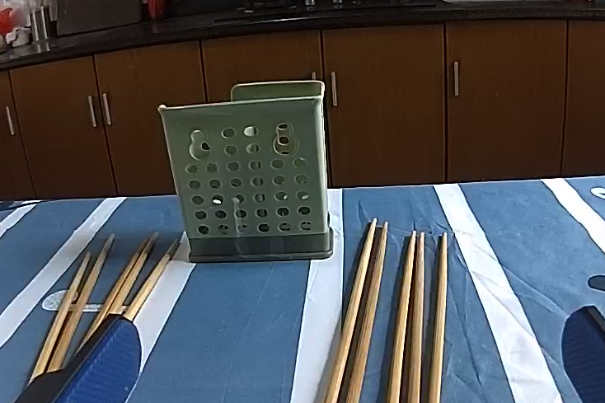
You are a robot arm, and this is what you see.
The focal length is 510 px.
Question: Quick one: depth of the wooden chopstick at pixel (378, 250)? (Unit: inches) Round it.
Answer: 17 inches

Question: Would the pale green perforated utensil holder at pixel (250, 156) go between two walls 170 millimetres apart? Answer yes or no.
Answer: Yes

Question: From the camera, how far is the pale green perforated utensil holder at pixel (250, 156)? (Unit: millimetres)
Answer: 403 millimetres

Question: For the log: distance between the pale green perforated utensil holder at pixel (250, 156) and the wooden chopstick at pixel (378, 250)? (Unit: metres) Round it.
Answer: 0.14 metres

